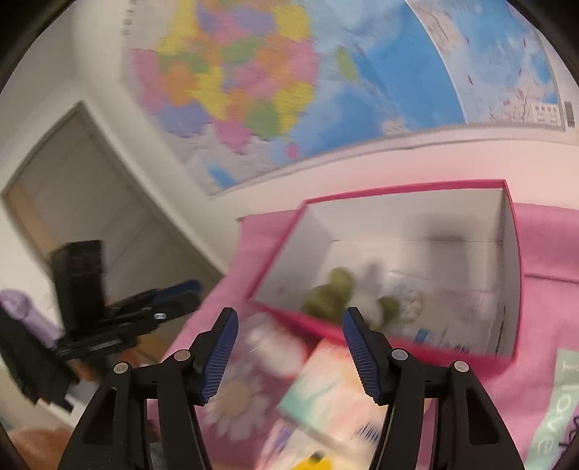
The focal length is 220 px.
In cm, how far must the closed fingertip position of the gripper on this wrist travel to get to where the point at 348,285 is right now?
8.1

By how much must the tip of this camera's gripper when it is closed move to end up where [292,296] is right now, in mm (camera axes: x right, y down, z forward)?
(2, 29, 193)

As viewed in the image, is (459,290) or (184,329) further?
(184,329)

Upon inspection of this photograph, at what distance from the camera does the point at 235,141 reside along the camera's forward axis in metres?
0.413

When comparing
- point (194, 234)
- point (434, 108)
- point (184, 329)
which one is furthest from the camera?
point (194, 234)

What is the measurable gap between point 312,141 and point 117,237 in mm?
1335

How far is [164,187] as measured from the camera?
1050 millimetres

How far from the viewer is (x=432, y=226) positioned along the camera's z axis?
24.1 centimetres

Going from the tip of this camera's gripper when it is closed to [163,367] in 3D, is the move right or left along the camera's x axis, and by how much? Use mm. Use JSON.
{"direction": "left", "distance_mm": 48}

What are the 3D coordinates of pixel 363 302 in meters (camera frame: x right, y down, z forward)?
(0.068, 0.046, 0.195)

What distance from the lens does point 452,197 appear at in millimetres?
194

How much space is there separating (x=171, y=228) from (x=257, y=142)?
3.766ft

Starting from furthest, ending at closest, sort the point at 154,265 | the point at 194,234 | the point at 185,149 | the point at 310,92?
the point at 194,234 > the point at 154,265 > the point at 185,149 > the point at 310,92

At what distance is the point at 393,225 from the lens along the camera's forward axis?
0.280 metres

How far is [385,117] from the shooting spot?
0.692ft

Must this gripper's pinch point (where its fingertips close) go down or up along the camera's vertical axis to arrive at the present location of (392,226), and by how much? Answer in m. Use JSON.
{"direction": "up", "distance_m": 0.071}

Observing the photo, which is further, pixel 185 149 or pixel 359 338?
pixel 185 149

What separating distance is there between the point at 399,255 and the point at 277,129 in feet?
0.896

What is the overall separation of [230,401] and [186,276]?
125.2 centimetres

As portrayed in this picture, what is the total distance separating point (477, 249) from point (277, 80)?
347 millimetres

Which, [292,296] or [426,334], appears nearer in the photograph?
[426,334]

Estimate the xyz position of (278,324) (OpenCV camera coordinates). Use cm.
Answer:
(-1.1, 6.7, 19.9)

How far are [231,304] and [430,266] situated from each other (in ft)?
1.233

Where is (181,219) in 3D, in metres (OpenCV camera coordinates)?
(-0.709, -0.210, 1.323)

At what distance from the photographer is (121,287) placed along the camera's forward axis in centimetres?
107.7

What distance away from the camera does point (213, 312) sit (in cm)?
45.9

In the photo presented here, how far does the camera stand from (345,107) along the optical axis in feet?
0.758
